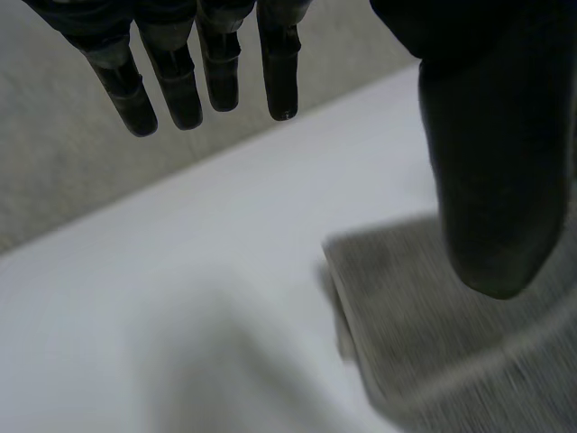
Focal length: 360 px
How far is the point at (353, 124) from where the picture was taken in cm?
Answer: I'd say 65.8 centimetres.
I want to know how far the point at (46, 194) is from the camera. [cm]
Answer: The point at (46, 194) sits about 54.4 centimetres away.
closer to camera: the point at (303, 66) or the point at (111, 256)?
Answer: Should be the point at (111, 256).
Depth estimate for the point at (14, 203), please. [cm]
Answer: Approximately 52.5 centimetres.
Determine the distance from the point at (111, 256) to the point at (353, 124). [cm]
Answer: I get 46.4 centimetres.
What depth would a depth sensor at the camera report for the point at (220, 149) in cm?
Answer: Somewhere near 68.7 centimetres.
